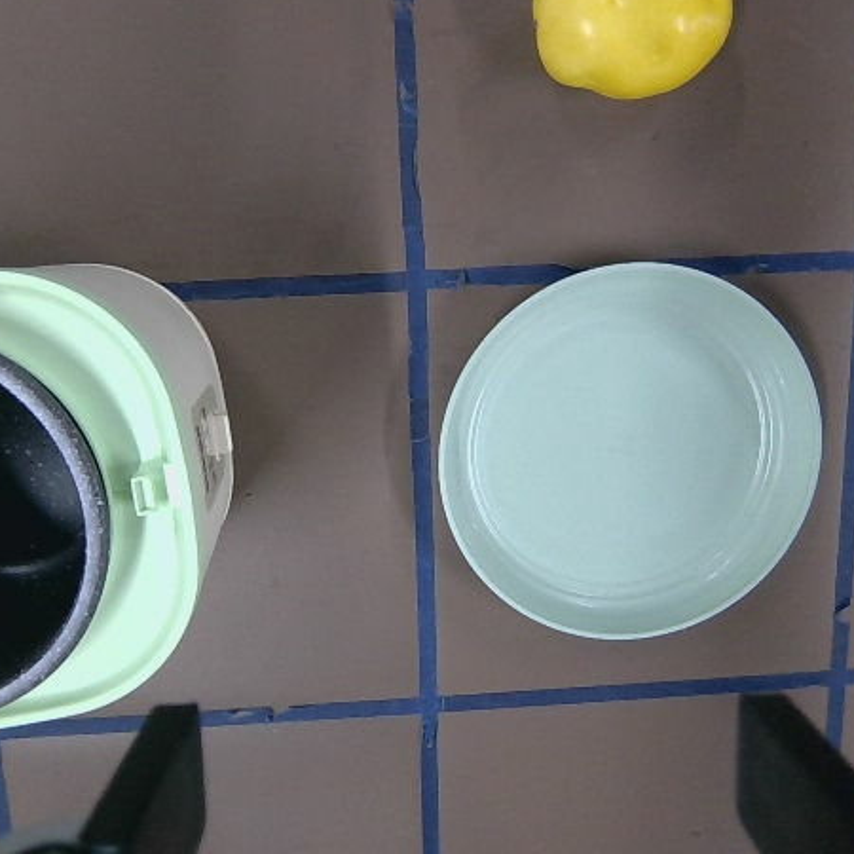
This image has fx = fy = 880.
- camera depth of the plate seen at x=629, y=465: 469 millimetres
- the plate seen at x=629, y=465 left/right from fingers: right: 110 millimetres
